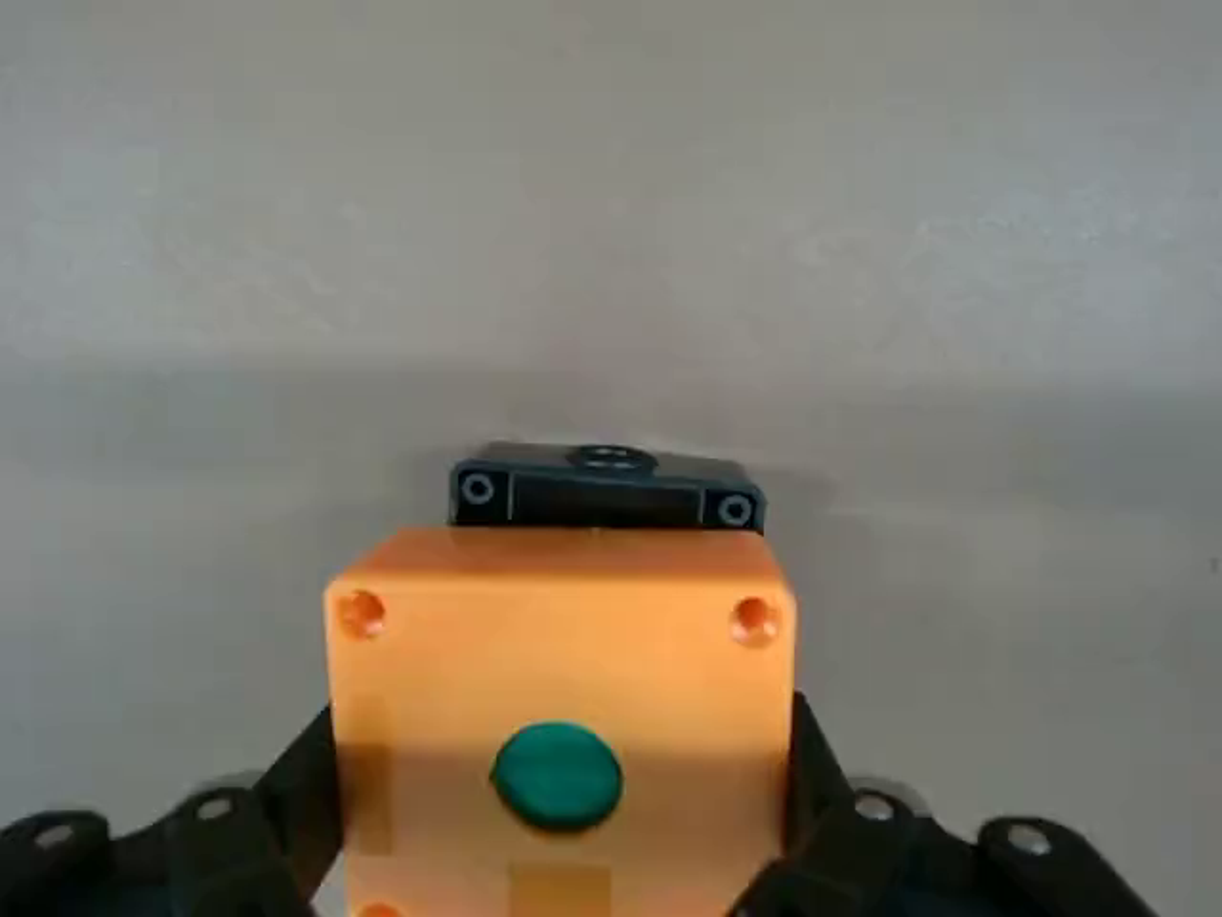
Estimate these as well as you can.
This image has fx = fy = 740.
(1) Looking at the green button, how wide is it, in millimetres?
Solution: 21
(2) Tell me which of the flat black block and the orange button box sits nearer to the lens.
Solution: orange button box
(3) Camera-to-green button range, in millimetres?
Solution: 124
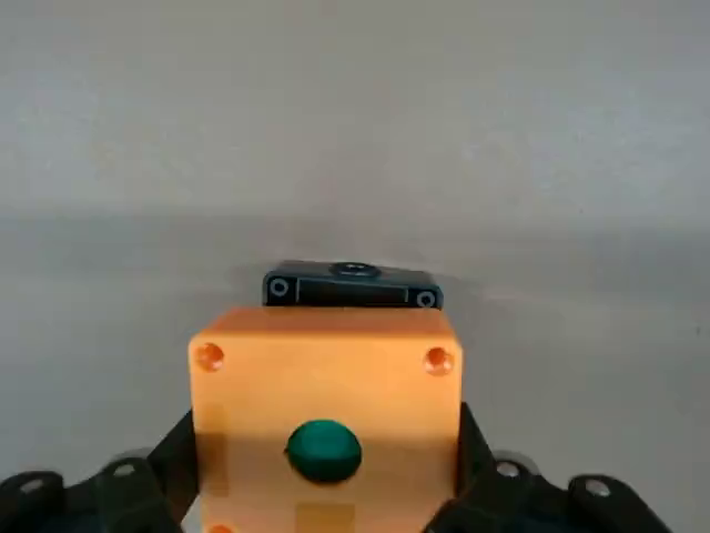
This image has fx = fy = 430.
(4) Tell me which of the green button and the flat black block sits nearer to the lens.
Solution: green button
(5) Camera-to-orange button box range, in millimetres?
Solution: 122
